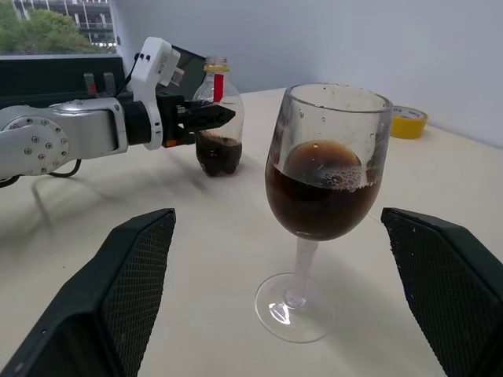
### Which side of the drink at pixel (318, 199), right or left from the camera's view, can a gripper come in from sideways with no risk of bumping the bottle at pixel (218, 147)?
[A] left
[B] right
[B] right

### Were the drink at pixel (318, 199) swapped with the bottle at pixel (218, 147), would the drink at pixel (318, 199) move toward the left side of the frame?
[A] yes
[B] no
[A] yes

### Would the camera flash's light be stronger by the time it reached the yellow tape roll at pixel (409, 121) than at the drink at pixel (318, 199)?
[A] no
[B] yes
[A] no

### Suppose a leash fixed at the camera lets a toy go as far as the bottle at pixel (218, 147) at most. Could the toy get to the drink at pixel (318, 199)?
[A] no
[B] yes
[B] yes

